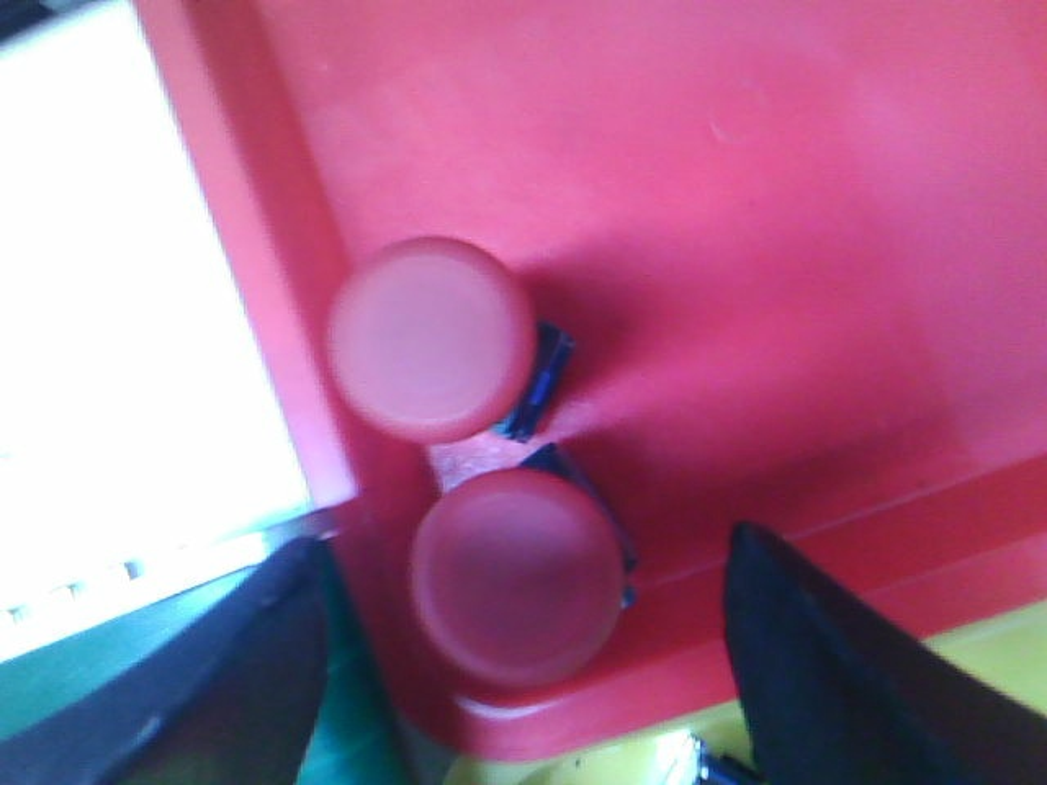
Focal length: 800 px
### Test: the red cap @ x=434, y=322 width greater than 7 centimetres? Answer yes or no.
No

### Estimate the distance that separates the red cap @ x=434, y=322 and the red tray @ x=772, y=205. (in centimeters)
About 11.2 centimetres

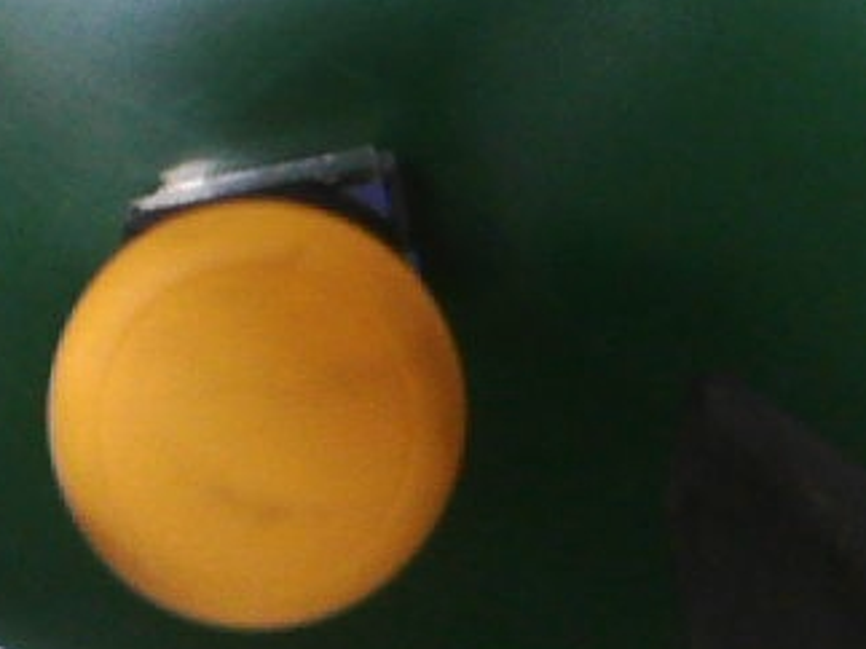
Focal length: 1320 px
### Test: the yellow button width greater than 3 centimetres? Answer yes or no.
Yes

